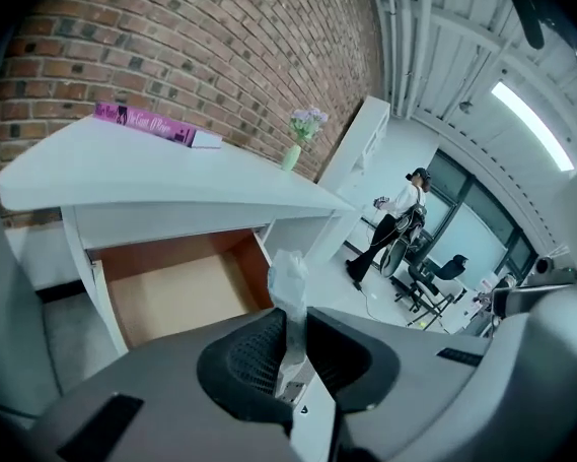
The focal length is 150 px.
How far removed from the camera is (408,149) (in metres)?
2.226

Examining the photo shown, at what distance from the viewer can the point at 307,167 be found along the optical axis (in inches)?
62.21

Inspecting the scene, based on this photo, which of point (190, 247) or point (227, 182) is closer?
point (227, 182)

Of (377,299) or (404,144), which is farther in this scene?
(404,144)

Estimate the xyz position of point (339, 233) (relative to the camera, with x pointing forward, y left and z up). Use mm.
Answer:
(1789, -610, -23)

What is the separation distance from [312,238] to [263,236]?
21.98 inches

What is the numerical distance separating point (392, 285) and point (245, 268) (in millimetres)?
2933

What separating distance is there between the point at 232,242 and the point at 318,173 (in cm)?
176.8

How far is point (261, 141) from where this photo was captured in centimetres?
90.8

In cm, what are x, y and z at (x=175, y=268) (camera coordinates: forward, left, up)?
(28.3, 24.1, -7.9)

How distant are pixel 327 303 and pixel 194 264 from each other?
1.282 meters

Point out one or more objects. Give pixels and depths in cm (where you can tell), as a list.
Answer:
- white desk [152,184]
- drawer [176,293]: 26.4 cm

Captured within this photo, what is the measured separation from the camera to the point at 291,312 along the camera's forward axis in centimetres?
9.4

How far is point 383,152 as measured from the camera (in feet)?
8.025

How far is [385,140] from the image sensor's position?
2.393 m

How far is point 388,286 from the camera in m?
2.206

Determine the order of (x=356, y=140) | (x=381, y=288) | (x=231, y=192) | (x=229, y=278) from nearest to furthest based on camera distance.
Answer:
(x=231, y=192), (x=229, y=278), (x=356, y=140), (x=381, y=288)

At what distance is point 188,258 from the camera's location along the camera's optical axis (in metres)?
0.296
